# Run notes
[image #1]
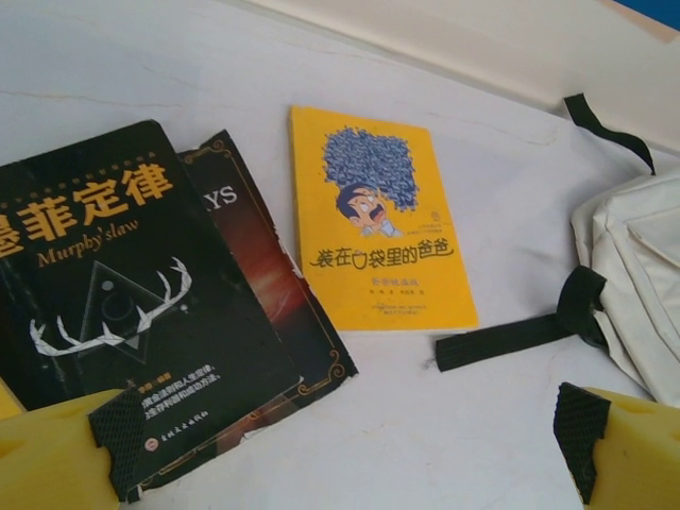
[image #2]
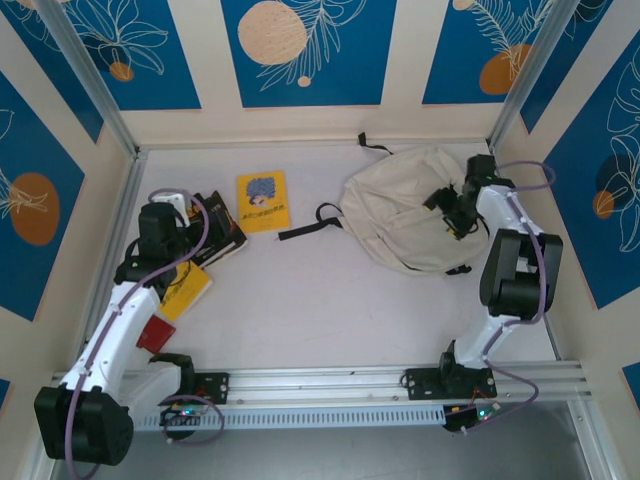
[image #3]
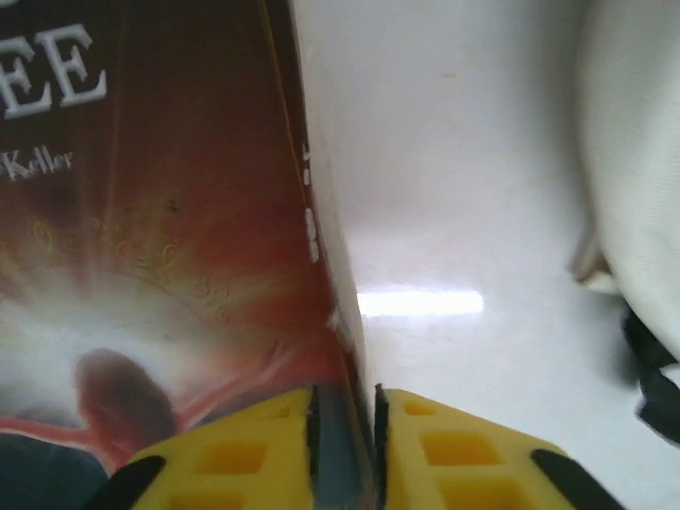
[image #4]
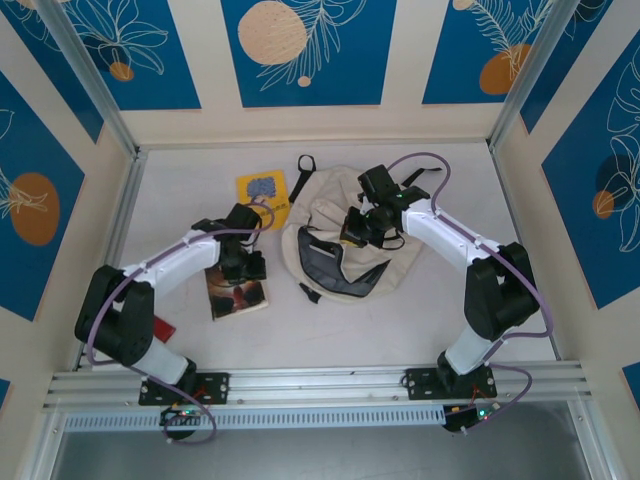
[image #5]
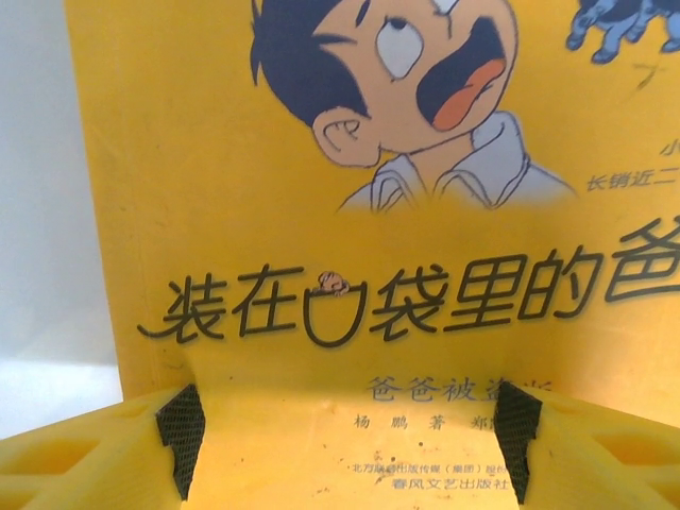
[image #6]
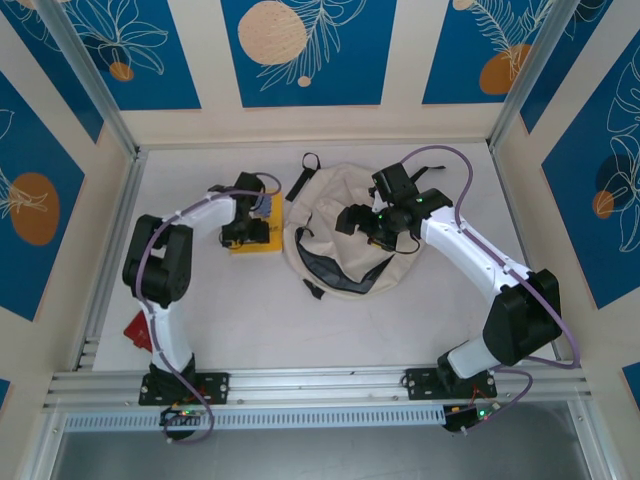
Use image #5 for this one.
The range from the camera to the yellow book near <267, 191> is 77 millimetres.
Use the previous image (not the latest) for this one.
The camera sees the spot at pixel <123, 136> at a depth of 73 millimetres.
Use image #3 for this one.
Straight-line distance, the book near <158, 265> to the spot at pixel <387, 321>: 77 millimetres.
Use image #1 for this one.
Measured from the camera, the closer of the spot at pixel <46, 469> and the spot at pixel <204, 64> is the spot at pixel <46, 469>.
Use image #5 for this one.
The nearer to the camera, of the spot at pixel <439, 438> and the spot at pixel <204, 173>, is the spot at pixel <204, 173>.
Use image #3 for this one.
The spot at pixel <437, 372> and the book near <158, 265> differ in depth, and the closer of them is the book near <158, 265>.
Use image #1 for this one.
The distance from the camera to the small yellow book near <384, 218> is 356 millimetres.
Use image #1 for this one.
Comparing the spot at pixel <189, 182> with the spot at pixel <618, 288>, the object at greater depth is the spot at pixel <618, 288>.
